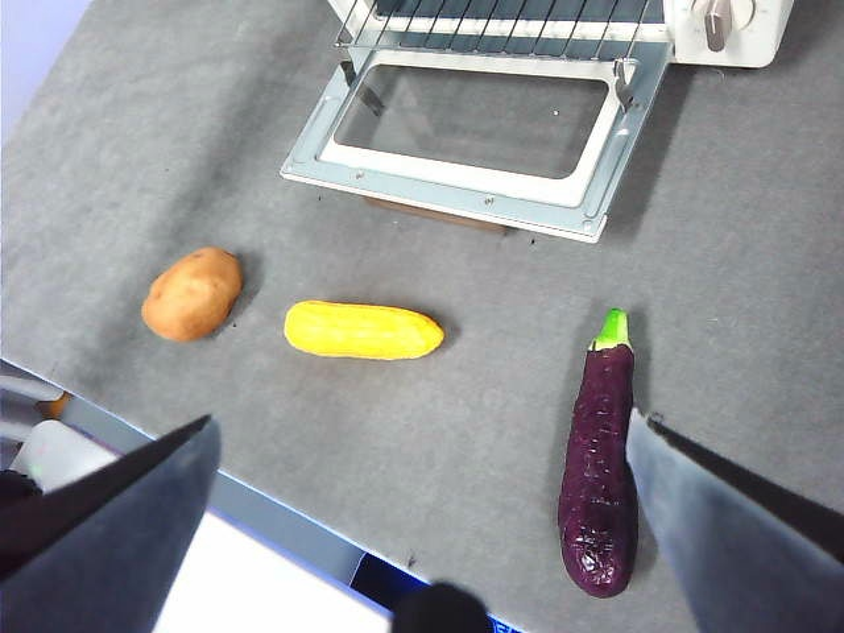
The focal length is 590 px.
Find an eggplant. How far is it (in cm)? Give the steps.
Pixel: (602, 478)
Edge pixels: (598, 334), (598, 596)
Apparent size = 596 − 334 = 262 px
Real size ≈ 15.5 cm
Depth = focal length × real size / apparent size = 590 × 15.5 / 262 = 34.9 cm
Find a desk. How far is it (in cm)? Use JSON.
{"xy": [501, 397], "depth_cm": 42.5}
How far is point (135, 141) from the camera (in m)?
0.694
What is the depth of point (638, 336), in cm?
40.3
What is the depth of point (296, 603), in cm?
43.1
